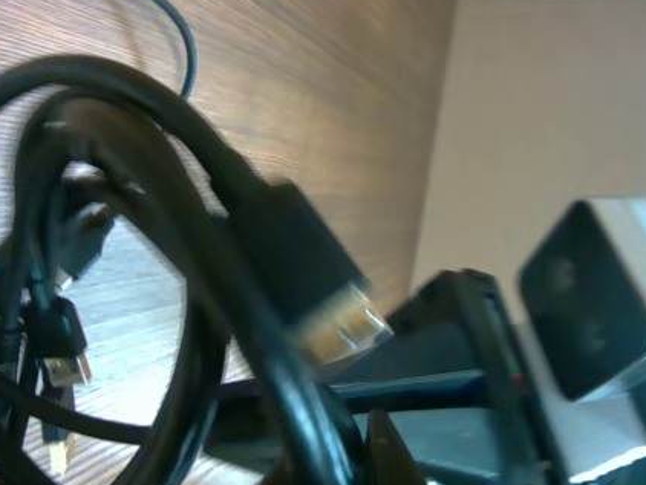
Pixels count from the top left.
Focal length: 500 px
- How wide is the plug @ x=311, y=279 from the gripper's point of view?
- 13mm.
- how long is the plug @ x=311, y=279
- 30mm.
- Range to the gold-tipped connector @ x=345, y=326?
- 77mm.
